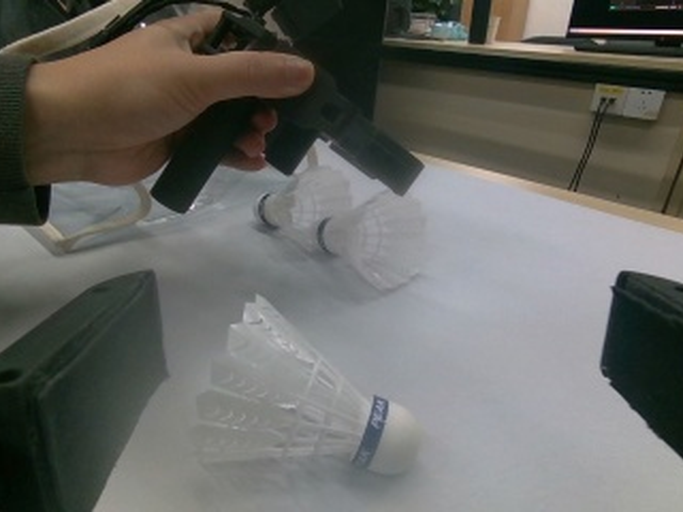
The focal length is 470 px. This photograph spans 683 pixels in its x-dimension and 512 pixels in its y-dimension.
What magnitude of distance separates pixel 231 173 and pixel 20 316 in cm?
26.7

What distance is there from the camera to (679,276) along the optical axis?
1.060 ft

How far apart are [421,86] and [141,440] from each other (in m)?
1.807

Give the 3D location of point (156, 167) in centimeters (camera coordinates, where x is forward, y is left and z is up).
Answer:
(25.6, 10.2, 4.9)

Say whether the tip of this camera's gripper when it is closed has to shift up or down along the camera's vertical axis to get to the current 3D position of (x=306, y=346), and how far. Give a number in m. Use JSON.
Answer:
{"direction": "down", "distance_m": 0.028}

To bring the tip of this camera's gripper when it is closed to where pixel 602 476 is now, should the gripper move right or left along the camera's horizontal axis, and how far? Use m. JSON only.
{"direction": "right", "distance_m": 0.092}

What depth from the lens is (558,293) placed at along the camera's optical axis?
297mm

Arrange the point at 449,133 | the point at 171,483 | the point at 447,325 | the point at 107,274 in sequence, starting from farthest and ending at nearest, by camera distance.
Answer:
the point at 449,133 > the point at 107,274 > the point at 447,325 > the point at 171,483

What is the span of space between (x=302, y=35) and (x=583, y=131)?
1488 mm

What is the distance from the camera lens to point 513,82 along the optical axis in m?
1.568

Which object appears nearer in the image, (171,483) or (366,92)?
(171,483)

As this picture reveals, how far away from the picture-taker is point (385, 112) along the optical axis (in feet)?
6.343

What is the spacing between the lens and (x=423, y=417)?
0.202m

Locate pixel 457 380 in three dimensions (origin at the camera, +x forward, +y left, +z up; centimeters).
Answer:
(22.3, -5.6, -6.0)

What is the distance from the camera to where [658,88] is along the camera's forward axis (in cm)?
132.2

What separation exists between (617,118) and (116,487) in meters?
1.635

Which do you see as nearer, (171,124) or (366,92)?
(171,124)

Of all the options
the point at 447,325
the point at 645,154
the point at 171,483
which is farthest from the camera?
the point at 645,154

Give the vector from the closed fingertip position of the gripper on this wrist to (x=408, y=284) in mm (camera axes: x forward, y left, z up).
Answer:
(188, -35, -12)

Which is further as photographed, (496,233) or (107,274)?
(496,233)

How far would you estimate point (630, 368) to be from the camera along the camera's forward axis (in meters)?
0.085

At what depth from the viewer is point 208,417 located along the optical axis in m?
0.161

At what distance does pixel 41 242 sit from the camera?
1.087ft

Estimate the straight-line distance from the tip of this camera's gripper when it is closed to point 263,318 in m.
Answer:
0.072

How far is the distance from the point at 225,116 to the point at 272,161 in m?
0.035

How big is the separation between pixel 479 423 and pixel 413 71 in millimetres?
1792

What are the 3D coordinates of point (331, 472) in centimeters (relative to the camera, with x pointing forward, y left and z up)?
(17.6, 0.4, -8.2)
